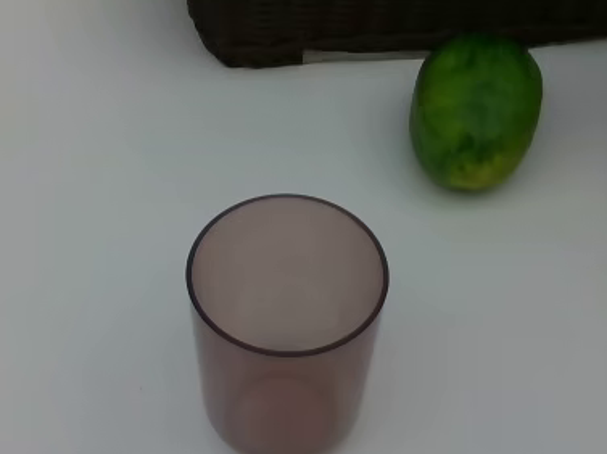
<question>Estimate the true distance between the upright purple-brown cup at (289,327) and the lime at (474,111). In cm, please. Reply in plain English.</question>
<answer>About 14.2 cm, straight-line.</answer>
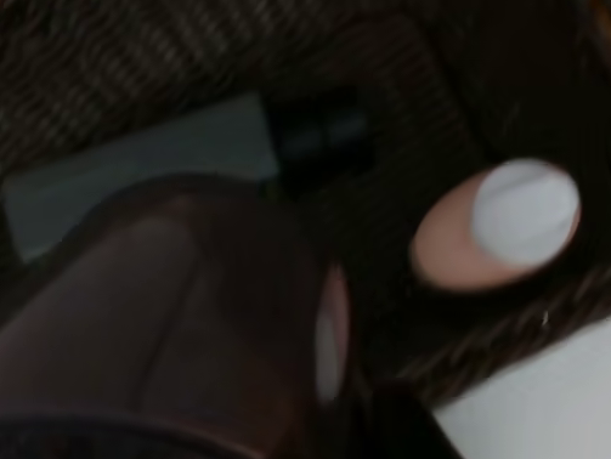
<question>Estimate the true distance between the pink white-capped bottle at (498,228) and the surface at (298,97). In cm, please. Reply in plain English.</question>
<answer>About 14.1 cm, straight-line.</answer>
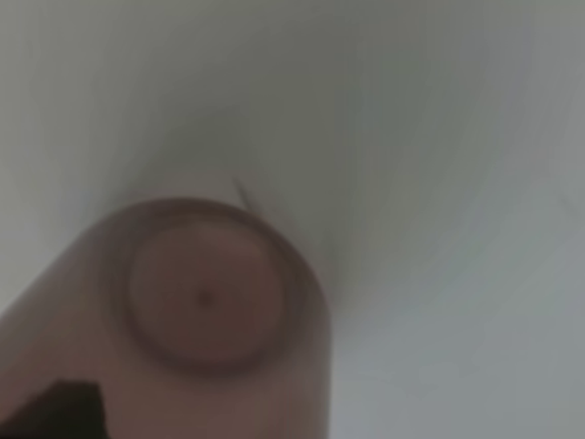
<question>Estimate the true distance between the surface at (559,242) and the surface at (292,206). In cm, please. Reply in plain English.</question>
<answer>About 6.9 cm, straight-line.</answer>
